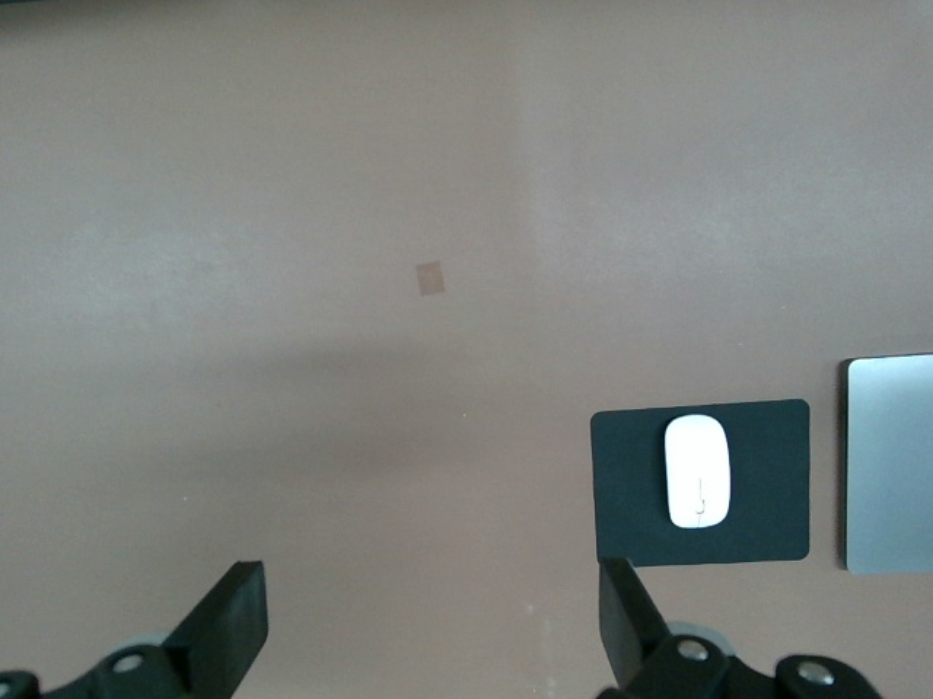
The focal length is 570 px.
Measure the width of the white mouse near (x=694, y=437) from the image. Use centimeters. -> Best guess: 5.9 cm.
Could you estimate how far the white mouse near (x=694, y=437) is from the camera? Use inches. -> 20.9 in.
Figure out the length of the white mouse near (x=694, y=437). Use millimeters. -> Best guess, 109 mm.
